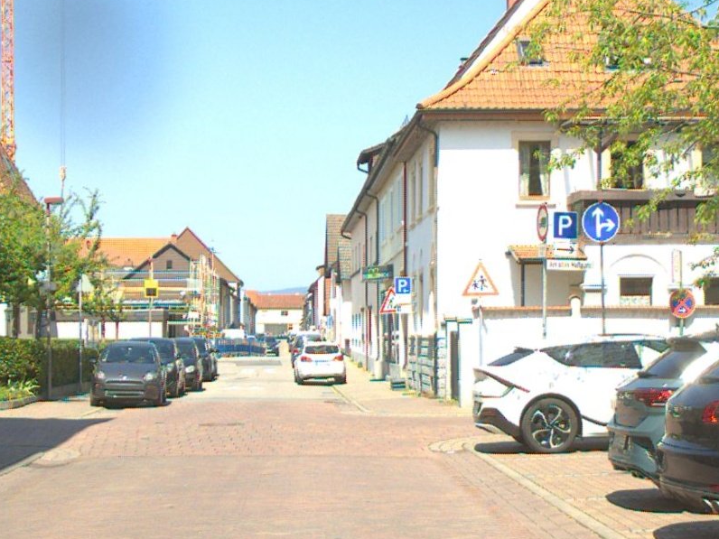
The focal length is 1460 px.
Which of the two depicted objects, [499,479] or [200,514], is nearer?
[200,514]

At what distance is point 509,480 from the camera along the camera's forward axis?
16474 mm

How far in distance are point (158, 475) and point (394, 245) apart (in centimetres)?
3397

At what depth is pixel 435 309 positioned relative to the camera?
3792 cm

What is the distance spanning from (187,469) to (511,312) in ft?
49.8

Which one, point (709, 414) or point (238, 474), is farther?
point (238, 474)

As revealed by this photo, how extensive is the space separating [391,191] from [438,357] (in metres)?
17.0

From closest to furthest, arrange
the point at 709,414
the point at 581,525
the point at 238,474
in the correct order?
1. the point at 709,414
2. the point at 581,525
3. the point at 238,474

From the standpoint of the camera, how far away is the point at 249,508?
13.2m

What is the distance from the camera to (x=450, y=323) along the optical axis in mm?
34050

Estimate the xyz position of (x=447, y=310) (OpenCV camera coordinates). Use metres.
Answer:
(2.15, 0.94, 35.60)

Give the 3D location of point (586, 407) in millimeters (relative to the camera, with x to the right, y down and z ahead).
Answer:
(3091, 1790, 19814)

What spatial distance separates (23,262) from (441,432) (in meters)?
17.2

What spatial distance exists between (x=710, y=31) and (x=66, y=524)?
35.6 feet

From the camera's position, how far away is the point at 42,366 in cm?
3486

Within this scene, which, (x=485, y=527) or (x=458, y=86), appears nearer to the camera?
(x=485, y=527)

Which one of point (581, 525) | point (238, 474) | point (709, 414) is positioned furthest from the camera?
point (238, 474)

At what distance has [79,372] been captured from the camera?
41.7m

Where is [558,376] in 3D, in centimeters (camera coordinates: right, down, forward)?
(270, 140, 1980)

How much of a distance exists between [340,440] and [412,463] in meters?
4.01

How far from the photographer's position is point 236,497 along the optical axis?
13.9 m

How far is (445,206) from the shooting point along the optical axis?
117ft

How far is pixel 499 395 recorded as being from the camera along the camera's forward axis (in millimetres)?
19881
